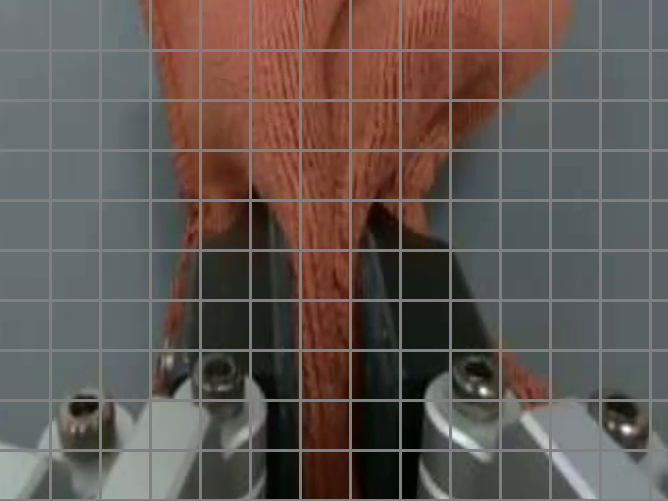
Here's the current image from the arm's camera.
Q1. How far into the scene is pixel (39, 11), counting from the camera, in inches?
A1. 11.7

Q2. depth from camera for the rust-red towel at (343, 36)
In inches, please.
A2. 5.1

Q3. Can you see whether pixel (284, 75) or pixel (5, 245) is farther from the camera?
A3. pixel (5, 245)

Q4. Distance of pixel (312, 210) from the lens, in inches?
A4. 4.4

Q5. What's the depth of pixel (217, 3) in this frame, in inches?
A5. 5.2

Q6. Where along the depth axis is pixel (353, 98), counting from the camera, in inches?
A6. 4.8

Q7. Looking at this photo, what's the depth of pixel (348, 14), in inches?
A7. 5.2

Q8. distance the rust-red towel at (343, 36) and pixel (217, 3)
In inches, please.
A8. 1.0

